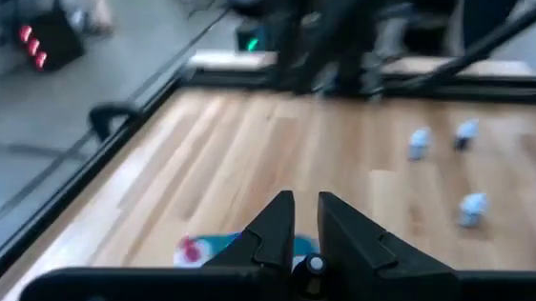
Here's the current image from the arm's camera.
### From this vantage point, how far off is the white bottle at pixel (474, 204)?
Roughly 34.1 centimeters

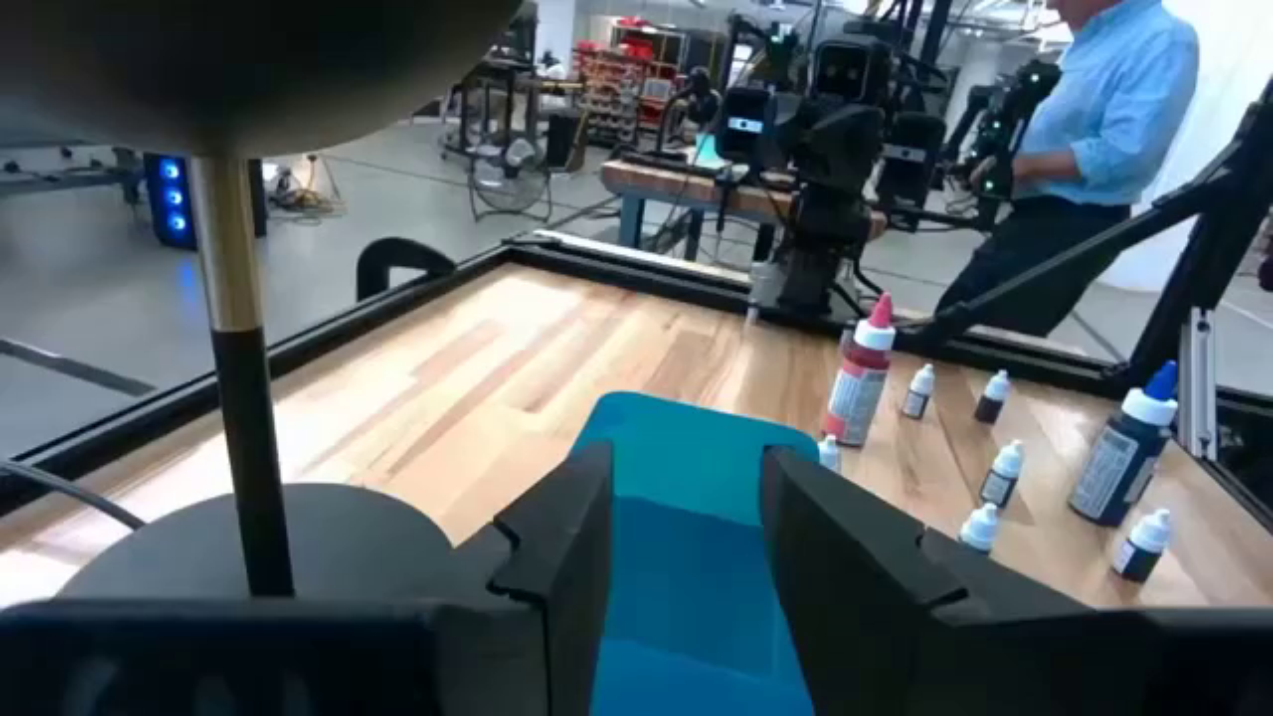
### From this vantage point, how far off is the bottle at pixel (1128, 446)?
Roughly 43.0 centimeters

